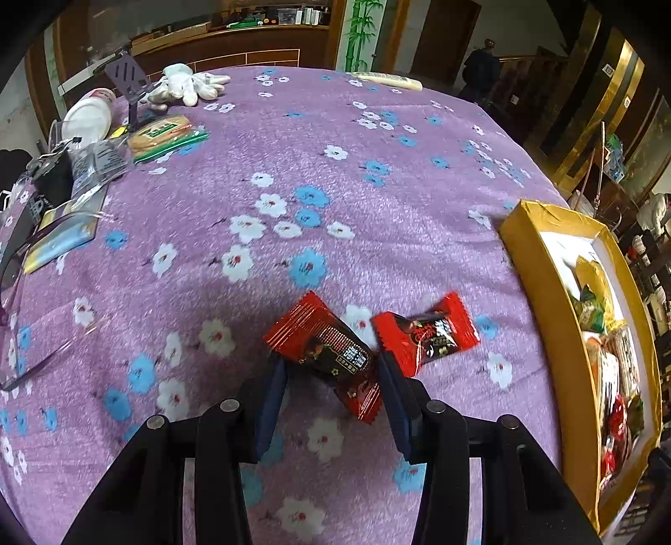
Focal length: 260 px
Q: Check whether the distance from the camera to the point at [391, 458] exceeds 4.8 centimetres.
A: yes
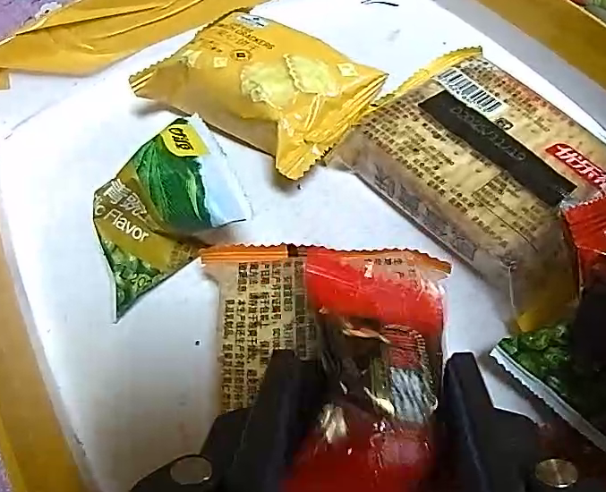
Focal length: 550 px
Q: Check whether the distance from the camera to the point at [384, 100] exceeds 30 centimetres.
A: no
